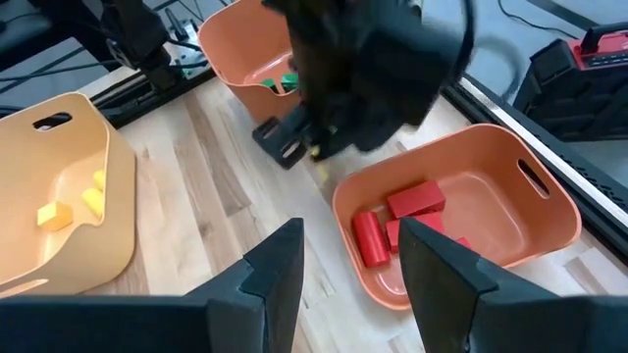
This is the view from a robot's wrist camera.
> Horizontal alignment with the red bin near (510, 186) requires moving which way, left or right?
right
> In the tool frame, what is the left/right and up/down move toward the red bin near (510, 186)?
20.5 cm right / 7.8 cm down
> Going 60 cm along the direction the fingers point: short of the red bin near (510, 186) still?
nope
